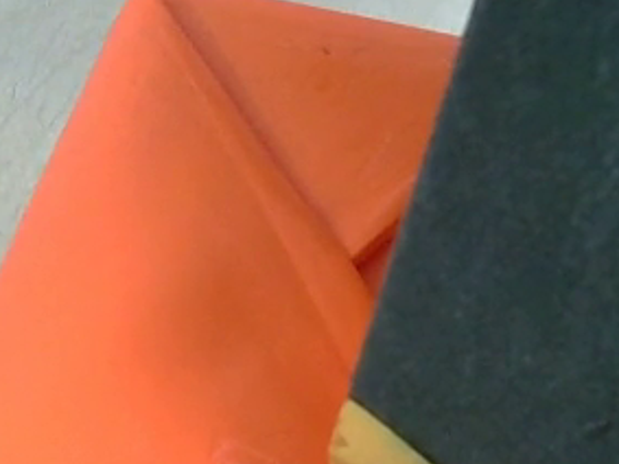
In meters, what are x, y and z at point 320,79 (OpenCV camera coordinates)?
(0.001, -0.020, 0.116)

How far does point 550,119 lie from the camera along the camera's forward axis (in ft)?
0.16

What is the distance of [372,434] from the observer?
61 mm

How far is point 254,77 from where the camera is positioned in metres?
0.12

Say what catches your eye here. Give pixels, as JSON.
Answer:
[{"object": "bright orange paper", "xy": [160, 340]}]

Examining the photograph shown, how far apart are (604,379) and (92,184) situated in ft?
0.24

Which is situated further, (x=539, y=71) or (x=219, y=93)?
(x=219, y=93)

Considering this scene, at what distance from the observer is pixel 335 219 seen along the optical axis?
11.1 centimetres

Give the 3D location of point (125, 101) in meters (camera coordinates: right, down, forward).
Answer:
(-0.024, -0.016, 0.112)

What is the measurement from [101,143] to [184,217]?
0.01 metres

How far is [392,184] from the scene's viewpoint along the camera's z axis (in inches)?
4.39

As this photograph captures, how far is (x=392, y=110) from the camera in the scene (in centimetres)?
11.5

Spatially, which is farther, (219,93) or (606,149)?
(219,93)

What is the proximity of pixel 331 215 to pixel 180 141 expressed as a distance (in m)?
0.02

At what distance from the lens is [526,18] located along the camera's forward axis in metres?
0.05

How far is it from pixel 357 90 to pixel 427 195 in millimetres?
64

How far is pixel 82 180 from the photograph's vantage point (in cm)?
10.9
